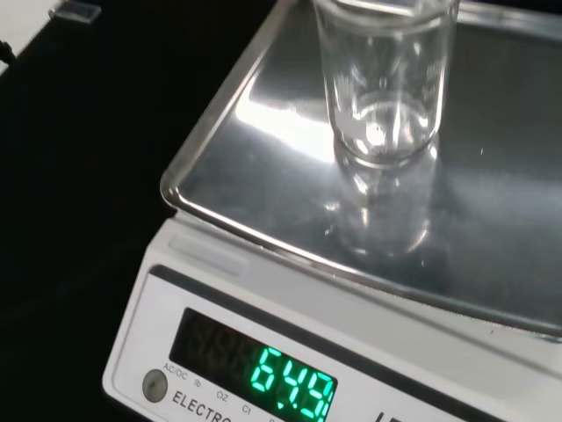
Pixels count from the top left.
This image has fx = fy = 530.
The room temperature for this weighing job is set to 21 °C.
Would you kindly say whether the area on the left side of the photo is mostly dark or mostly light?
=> Mostly dark
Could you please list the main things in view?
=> A clear glass beaker and a white electronic scale with a metal pan
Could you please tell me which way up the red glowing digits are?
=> The glowing digits are green, not red, and they are roughly upright with a slight tilt.
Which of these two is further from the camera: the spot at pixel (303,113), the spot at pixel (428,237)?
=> spot at pixel (303,113)
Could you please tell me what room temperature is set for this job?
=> 21 °C
